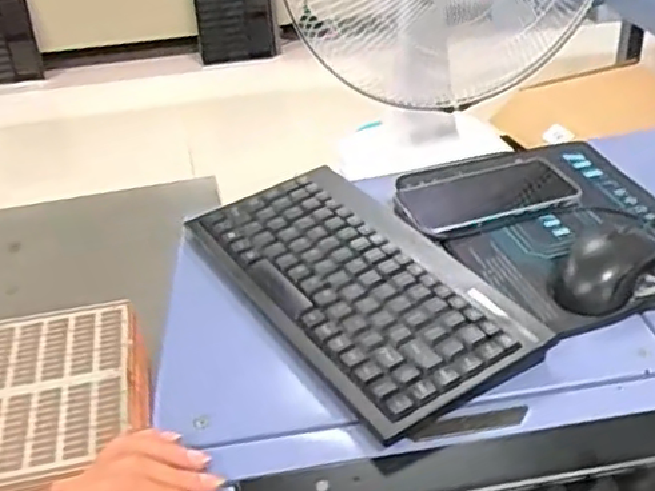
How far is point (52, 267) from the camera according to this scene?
121.8cm

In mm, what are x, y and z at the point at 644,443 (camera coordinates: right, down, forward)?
(199, 124, 487)

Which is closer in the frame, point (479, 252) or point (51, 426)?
point (479, 252)

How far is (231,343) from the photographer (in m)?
0.56

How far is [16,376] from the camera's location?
866 millimetres

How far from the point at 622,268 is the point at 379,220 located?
197mm

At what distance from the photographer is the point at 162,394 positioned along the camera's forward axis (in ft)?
1.75

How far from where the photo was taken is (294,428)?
505 mm

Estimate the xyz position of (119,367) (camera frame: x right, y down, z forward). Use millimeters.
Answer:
(-227, 133, 868)

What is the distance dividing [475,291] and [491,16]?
64.9 centimetres

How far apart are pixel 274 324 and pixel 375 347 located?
80 mm

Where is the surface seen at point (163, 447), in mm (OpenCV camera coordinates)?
(-99, 122, 480)

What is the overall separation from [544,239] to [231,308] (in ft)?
0.90

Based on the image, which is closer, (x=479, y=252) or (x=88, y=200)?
(x=479, y=252)

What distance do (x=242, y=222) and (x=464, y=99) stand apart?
1.986ft

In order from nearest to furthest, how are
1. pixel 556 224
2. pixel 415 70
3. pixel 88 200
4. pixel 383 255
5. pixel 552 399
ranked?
1. pixel 552 399
2. pixel 383 255
3. pixel 556 224
4. pixel 415 70
5. pixel 88 200

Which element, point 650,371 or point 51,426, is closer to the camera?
point 650,371

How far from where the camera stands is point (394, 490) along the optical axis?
0.47 meters

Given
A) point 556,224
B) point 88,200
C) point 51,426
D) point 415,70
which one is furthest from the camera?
point 88,200

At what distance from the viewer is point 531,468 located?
47.5cm

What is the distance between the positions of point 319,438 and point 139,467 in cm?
11.1

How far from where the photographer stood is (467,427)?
1.648 feet

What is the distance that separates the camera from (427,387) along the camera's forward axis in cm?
50.1
